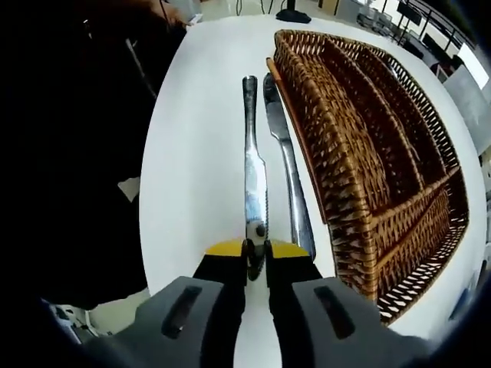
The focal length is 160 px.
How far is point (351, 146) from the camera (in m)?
0.15
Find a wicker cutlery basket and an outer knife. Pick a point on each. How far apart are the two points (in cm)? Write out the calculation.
Wicker cutlery basket: at (380, 156), depth ≈ 13.8 cm
Outer knife: at (256, 188), depth ≈ 14.2 cm
Difference in the image plane ≈ 14.0 cm
Depth difference = 14.2 - 13.8 = 0.4 cm
Straight-line distance = √(difference in the image plane² + depth difference²) = √(14.0² + 0.4²) = 14.0 cm
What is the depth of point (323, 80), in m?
0.18
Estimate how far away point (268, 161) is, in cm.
15.1
